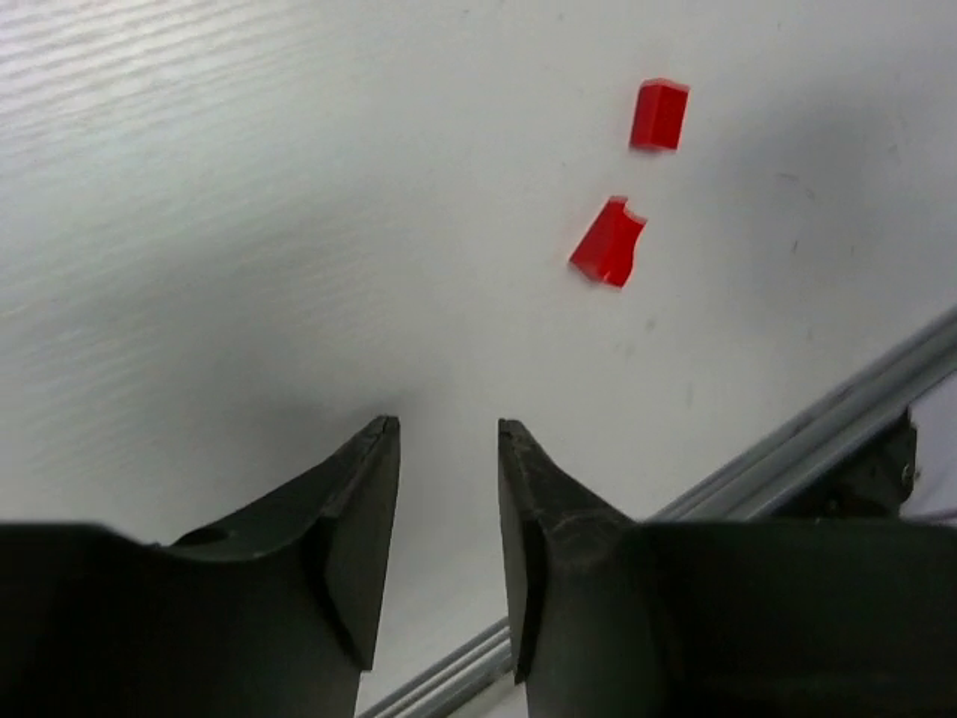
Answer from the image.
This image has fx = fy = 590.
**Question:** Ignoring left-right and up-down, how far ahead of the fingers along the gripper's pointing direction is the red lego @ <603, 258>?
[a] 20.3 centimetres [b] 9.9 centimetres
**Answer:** b

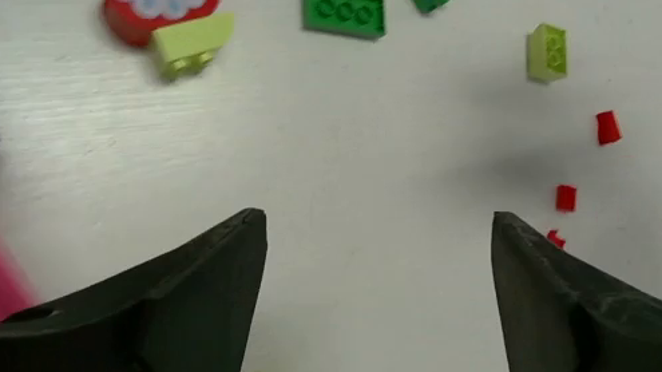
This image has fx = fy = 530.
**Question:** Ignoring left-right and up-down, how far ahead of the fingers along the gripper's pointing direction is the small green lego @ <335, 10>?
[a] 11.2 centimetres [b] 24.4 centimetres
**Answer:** b

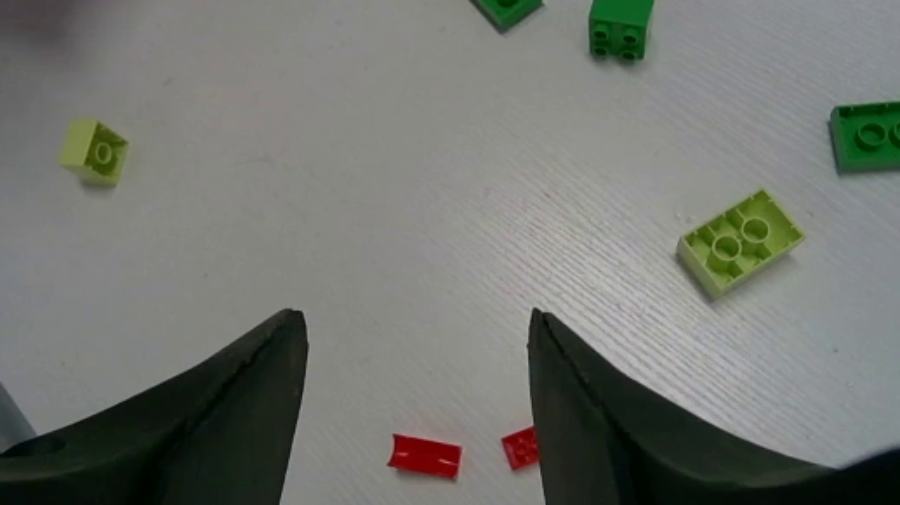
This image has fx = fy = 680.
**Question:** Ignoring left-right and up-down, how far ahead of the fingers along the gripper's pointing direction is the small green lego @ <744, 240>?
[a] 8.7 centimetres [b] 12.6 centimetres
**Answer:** b

